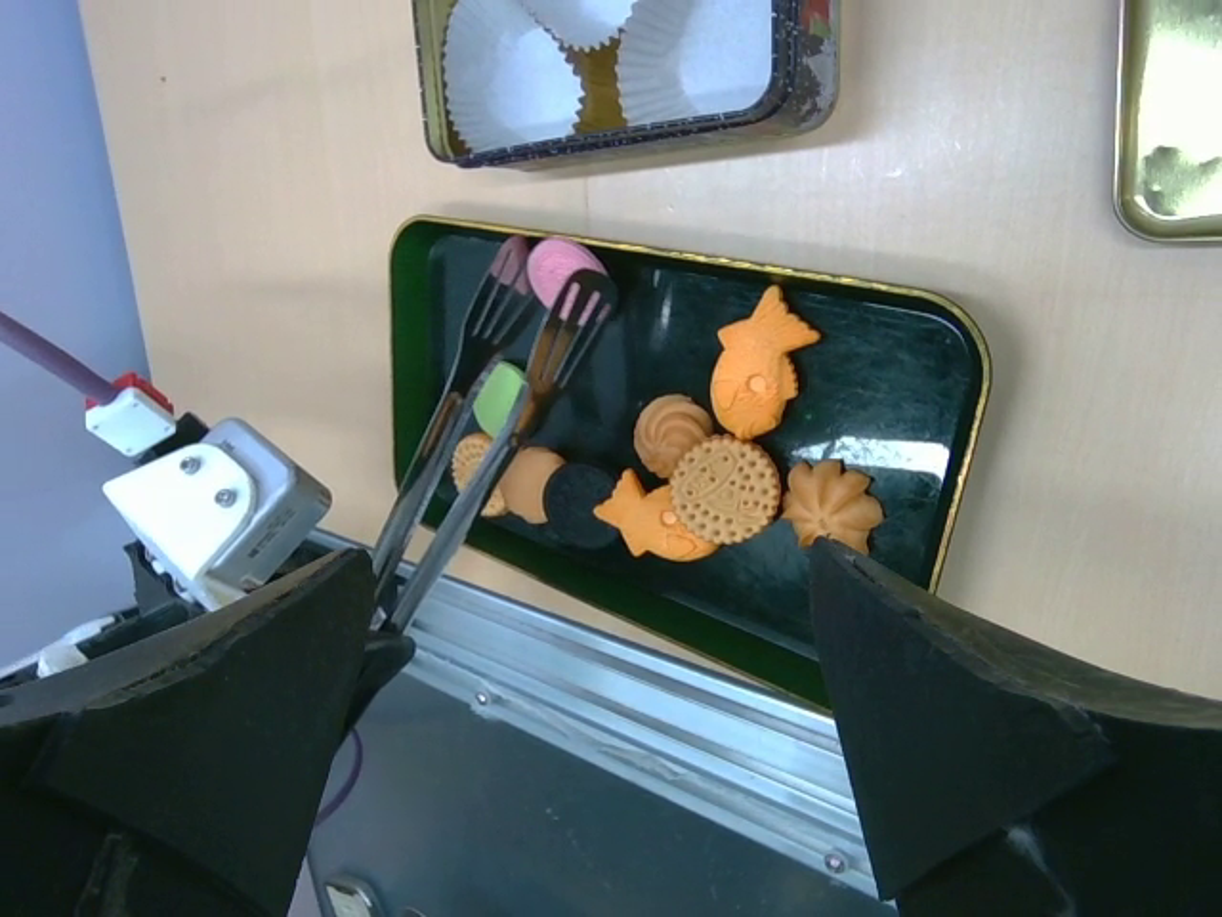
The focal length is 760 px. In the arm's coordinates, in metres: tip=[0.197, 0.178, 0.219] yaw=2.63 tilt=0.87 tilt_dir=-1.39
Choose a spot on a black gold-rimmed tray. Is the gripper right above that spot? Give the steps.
Black gold-rimmed tray: at (892, 396)
Spot straight below the gripper: (900, 414)
Offset right in the picture: about -0.004 m
Offset up in the picture: about 0.007 m
Picture right, in the arm's axes = (cos(yaw), sin(yaw)) = (cos(2.63), sin(2.63)) = (-0.872, 0.490)
Picture up, in the arm's axes = (-sin(yaw), cos(yaw)) = (-0.490, -0.872)
Move = offset right * picture right + offset up * picture up = -0.004 * (-0.872, 0.490) + 0.007 * (-0.490, -0.872) = (0.000, -0.008) m
New position = tip + move = (0.197, 0.178) + (0.000, -0.008) = (0.197, 0.170) m
Length of the move = sqrt(0.000^2 + (-0.008)^2) = 0.008 m
Lined up (within 0.02 m)? 0.008 < 0.02, so yes
